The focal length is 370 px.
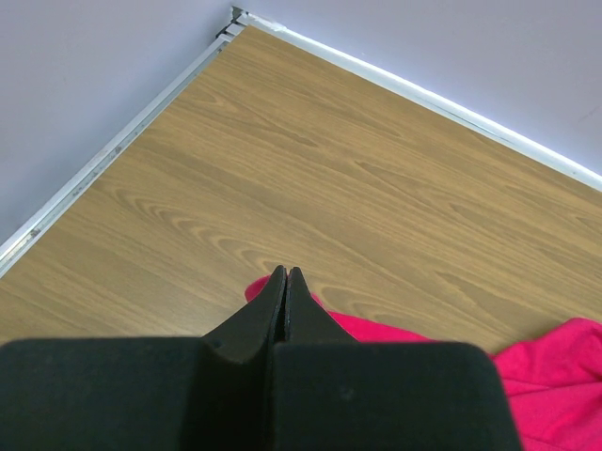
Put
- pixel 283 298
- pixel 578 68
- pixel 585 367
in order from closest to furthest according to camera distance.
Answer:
pixel 283 298, pixel 585 367, pixel 578 68

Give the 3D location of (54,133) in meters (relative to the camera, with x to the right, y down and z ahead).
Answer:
(-0.250, -0.096, 0.365)

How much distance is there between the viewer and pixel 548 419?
0.32 m

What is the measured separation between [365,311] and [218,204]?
0.18m

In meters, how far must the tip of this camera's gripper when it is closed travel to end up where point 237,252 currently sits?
0.22

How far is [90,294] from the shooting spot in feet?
1.05

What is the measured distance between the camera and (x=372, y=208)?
0.41 meters

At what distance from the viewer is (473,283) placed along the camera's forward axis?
1.292 feet

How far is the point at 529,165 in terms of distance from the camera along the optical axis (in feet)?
1.62

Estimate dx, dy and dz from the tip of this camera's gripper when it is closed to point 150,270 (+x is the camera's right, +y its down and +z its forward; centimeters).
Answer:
(-13.6, 1.9, 19.1)

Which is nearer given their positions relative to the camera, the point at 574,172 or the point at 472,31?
the point at 472,31

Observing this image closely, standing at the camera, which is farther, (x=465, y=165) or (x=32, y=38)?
(x=465, y=165)

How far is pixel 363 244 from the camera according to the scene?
0.39 m

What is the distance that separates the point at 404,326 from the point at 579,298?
218 mm

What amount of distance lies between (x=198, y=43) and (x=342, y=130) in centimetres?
24.3

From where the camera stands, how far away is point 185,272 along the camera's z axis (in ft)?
1.13

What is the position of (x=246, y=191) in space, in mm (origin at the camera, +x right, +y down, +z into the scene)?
(-61, -42, 397)

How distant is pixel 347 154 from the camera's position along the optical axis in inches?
17.52

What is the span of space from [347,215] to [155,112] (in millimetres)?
262

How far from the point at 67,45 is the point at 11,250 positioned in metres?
0.20

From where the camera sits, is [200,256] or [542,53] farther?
[542,53]

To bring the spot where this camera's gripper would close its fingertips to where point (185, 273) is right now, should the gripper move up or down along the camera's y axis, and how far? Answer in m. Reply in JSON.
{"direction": "down", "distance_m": 0.022}

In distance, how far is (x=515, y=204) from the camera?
45.6cm

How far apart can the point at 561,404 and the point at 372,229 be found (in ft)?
0.77

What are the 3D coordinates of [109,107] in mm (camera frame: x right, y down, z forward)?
(-222, -140, 417)

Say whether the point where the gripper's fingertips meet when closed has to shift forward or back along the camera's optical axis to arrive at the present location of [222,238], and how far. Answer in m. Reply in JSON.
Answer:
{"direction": "forward", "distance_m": 0.218}

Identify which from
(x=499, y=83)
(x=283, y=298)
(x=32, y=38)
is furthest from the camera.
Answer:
(x=499, y=83)
